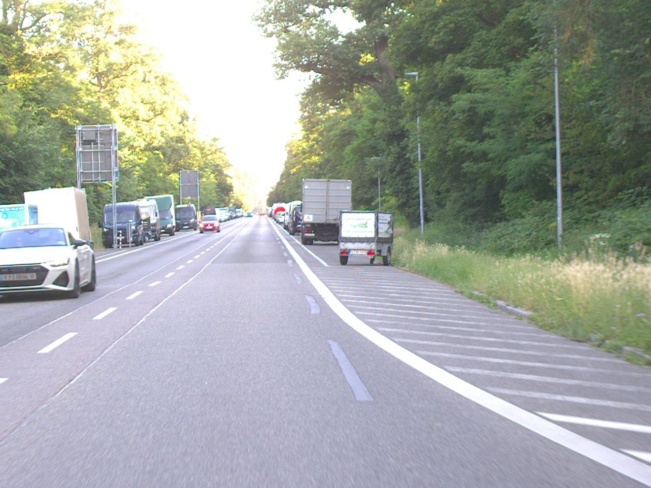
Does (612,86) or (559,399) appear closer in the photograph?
(559,399)

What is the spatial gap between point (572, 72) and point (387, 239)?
8447 mm

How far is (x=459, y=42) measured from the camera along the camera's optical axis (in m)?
66.1

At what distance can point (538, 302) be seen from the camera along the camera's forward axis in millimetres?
26998

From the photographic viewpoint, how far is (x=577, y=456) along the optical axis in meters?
10.7

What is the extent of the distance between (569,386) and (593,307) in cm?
716

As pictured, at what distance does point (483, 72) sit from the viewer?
58.8 m

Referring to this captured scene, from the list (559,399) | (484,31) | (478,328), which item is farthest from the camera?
(484,31)

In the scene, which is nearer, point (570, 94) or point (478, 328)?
point (478, 328)

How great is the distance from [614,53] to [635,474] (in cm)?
3997

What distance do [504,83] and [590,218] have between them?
8.55m

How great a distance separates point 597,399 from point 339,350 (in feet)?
17.0

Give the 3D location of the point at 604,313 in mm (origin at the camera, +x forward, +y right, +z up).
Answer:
(21148, 3480, -864)

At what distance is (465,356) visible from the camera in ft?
59.7

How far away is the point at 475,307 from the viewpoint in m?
28.0

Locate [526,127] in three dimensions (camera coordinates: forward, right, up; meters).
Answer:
(58.60, 6.94, 4.02)

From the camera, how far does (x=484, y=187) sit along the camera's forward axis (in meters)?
73.8

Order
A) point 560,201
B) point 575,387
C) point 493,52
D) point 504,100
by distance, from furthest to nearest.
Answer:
point 493,52
point 504,100
point 560,201
point 575,387

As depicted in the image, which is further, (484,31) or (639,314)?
(484,31)

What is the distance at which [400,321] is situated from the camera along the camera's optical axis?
2401cm

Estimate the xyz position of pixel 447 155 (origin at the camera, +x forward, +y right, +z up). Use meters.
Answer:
(77.19, 5.57, 4.00)

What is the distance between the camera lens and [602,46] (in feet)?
144

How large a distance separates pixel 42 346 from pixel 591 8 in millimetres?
27030
